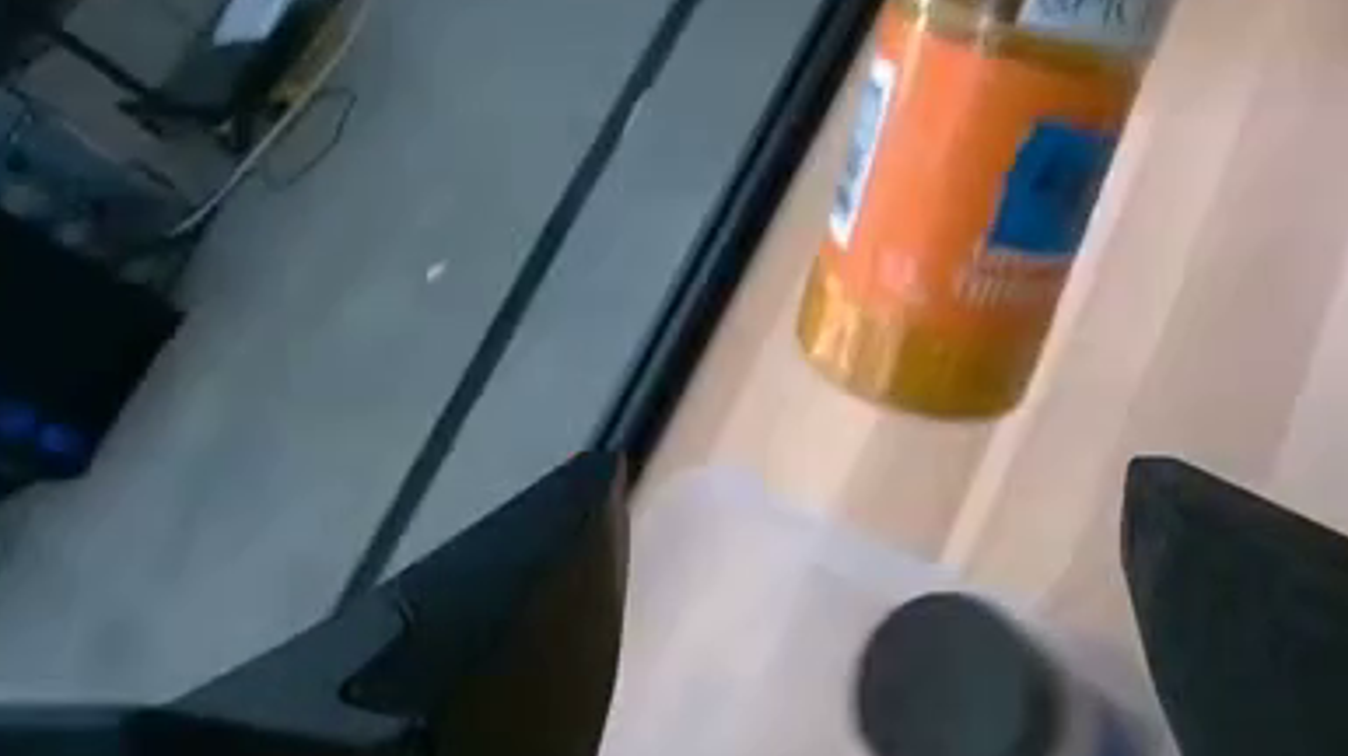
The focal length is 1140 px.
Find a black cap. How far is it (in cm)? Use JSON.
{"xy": [957, 698], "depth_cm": 25.5}
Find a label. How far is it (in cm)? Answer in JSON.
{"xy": [1097, 1], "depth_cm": 17.0}
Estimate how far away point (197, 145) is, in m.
3.43
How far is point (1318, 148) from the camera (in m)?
0.41
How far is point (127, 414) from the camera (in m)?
2.85
